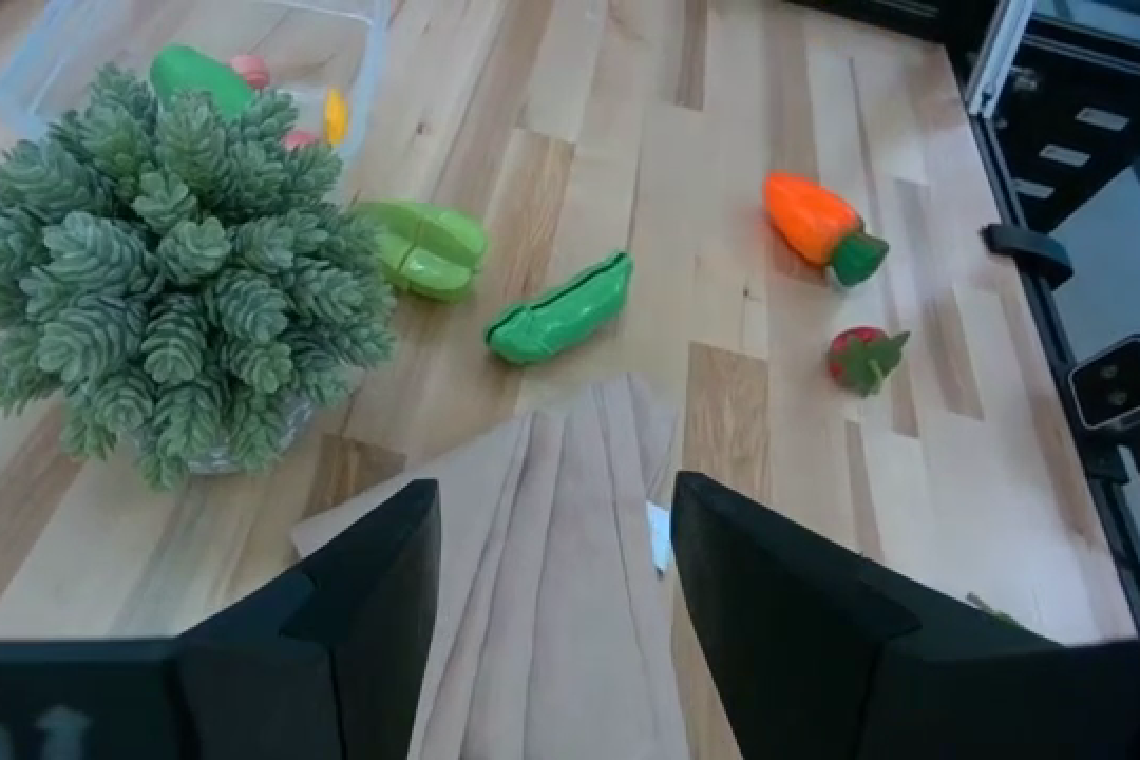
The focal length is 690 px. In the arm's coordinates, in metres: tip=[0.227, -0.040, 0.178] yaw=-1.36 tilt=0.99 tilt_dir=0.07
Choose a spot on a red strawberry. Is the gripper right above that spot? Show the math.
Red strawberry: at (866, 349)
Spot straight below the gripper: (417, 721)
Offset right in the picture ~ 0.227 m
Offset up in the picture ~ 0.182 m
Picture right, in the arm's axes = (cos(yaw), sin(yaw)) = (cos(-1.36), sin(-1.36)) = (0.209, -0.978)
Picture up, in the arm's axes = (-sin(yaw), cos(yaw)) = (0.978, 0.209)
Move = offset right * picture right + offset up * picture up = 0.227 * (0.209, -0.978) + 0.182 * (0.978, 0.209) = (0.225, -0.184) m
New position = tip + move = (0.227, -0.040) + (0.225, -0.184) = (0.452, -0.224) m
Distance to move = sqrt(0.225**2 + (-0.184)**2) = 0.291 m
Lined up (within 0.02 m)? 0.291 >= 0.02, so no
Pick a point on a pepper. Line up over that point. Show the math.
Pepper: at (813, 218)
Spot straight below the gripper: (417, 721)
Offset right in the picture ~ 0.220 m
Offset up in the picture ~ 0.277 m
Picture right, in the arm's axes = (cos(yaw), sin(yaw)) = (cos(-1.36), sin(-1.36)) = (0.209, -0.978)
Picture up, in the arm's axes = (-sin(yaw), cos(yaw)) = (0.978, 0.209)
Move = offset right * picture right + offset up * picture up = 0.220 * (0.209, -0.978) + 0.277 * (0.978, 0.209) = (0.317, -0.157) m
New position = tip + move = (0.227, -0.040) + (0.317, -0.157) = (0.544, -0.197) m
Distance to move = sqrt(0.317**2 + (-0.157)**2) = 0.354 m
Lined up before moving (within 0.02 m)? 0.354 >= 0.02, so no
